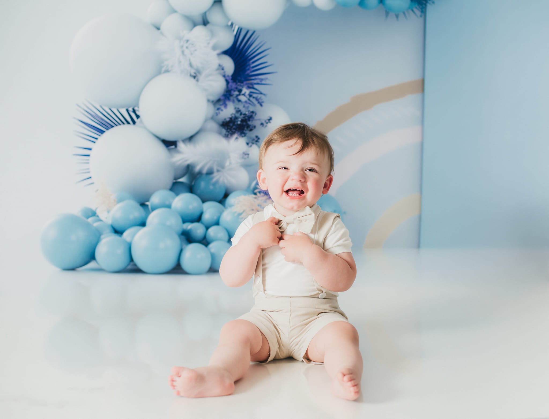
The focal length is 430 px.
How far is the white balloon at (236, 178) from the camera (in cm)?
232.2
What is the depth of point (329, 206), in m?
2.432
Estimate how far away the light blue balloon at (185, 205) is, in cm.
207.0
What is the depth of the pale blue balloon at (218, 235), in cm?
198.6
